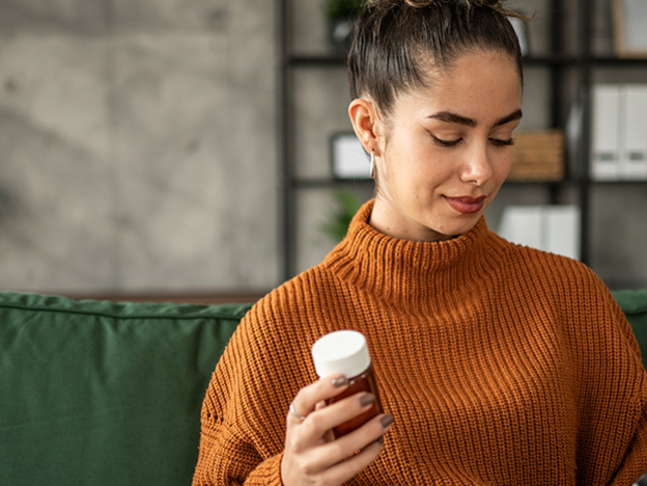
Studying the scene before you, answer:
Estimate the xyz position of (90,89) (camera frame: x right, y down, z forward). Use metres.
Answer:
(-0.98, -0.65, 3.08)

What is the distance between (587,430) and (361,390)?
0.53 m

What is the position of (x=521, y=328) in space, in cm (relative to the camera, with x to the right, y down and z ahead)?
(28, 12, 99)

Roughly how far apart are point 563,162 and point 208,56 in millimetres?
1576

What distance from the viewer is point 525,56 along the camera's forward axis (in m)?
2.81

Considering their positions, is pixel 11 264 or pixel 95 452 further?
pixel 11 264

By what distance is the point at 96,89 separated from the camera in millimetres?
3082

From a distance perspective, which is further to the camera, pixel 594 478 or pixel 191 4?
pixel 191 4

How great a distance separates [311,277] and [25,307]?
50cm

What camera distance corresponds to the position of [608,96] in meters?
2.82

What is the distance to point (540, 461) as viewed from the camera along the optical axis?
36.5 inches

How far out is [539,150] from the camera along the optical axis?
2898mm

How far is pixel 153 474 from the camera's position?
106 cm

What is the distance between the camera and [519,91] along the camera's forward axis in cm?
92

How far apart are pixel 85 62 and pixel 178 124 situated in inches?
17.9

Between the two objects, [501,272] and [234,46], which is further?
[234,46]

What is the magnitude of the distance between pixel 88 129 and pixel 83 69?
0.25 metres

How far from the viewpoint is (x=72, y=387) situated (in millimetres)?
1096

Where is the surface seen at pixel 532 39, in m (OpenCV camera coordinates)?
(0.92, -0.89, 3.15)

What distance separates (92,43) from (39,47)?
22 centimetres

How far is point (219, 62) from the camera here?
3.11 metres
